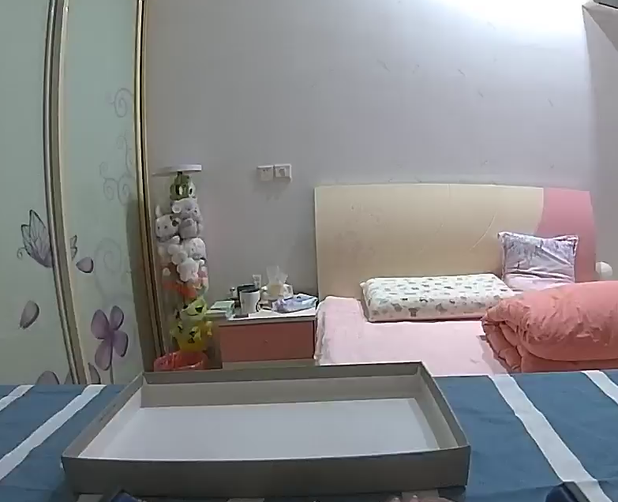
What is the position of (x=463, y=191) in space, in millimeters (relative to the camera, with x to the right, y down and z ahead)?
(752, -315, 2315)

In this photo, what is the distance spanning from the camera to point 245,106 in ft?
7.86

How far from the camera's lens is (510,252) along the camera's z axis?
2.21 metres

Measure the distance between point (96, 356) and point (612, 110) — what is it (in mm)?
2874

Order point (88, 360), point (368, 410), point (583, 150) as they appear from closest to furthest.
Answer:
point (368, 410) → point (88, 360) → point (583, 150)

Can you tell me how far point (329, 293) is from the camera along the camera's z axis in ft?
7.74

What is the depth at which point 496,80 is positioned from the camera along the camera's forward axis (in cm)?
232.7

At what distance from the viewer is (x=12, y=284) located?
4.346ft

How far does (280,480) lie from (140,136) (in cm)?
235.3

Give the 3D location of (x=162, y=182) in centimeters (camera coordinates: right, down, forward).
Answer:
(-73.5, -36.5, 236.9)

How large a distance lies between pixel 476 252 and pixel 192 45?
5.970 ft

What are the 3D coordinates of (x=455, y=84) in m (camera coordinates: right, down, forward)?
(0.728, -0.889, 2.340)

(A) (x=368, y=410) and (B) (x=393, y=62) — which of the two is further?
(B) (x=393, y=62)

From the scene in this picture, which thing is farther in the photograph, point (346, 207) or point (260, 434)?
point (346, 207)

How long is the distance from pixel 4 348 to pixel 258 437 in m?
1.20

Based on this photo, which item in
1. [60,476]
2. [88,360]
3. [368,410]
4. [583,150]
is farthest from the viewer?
[583,150]

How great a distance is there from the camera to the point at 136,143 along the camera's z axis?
234.7 centimetres

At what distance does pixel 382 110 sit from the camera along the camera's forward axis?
2369mm

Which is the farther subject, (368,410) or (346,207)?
(346,207)

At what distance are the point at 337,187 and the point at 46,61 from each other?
144.8cm

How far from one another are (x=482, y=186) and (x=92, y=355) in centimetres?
193.6

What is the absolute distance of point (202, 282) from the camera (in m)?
2.30

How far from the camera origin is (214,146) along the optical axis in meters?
2.42
